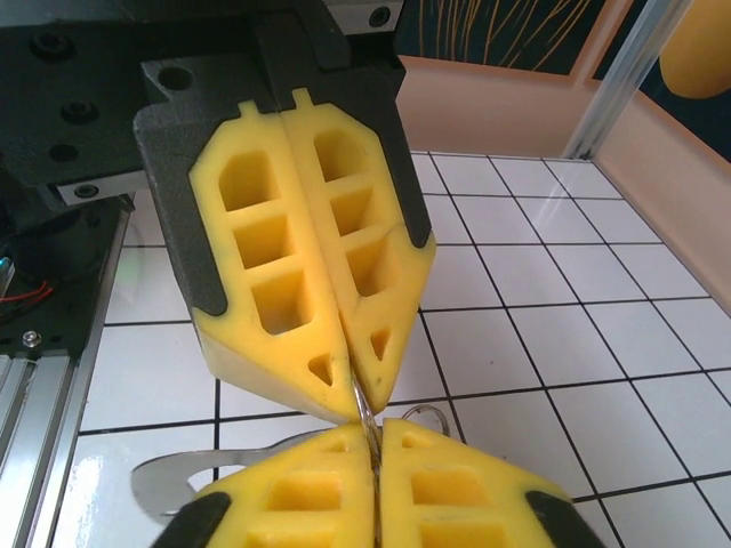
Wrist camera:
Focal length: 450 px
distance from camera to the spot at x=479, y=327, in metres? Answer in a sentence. From where the picture was taken, the spot at x=479, y=327 is about 0.471 metres away.
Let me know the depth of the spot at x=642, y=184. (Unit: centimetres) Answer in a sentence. In camera coordinates, the spot at x=642, y=184 has a depth of 72.4 centimetres.
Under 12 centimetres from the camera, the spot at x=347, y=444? yes
